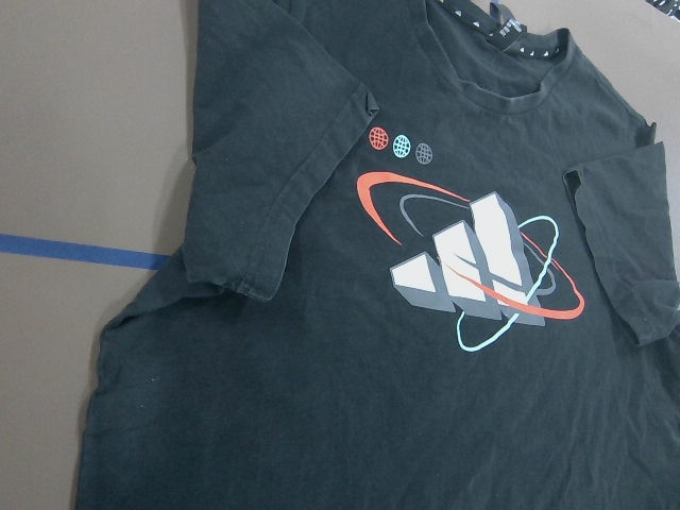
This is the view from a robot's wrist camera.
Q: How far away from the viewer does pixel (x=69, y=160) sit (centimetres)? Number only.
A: 29.0
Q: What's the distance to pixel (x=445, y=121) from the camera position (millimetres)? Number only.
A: 422
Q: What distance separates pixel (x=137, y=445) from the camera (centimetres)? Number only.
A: 28.2
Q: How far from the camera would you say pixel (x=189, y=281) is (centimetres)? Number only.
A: 28.3
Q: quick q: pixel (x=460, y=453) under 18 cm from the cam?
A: No.
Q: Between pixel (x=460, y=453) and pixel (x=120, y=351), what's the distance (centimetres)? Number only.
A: 26.0
